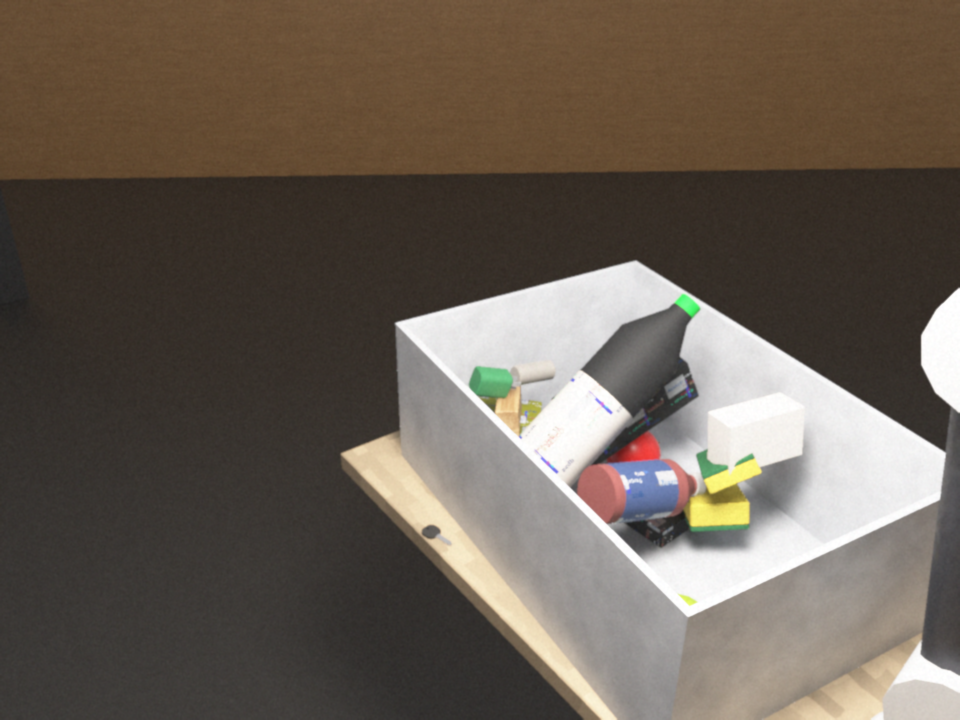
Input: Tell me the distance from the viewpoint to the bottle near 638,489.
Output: Somewhere near 111cm.
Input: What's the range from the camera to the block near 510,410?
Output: I'd say 125cm.
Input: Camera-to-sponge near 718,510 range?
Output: Its depth is about 118cm.
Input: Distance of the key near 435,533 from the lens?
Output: Its depth is about 126cm.
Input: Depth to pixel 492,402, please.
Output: Somewhere near 135cm.
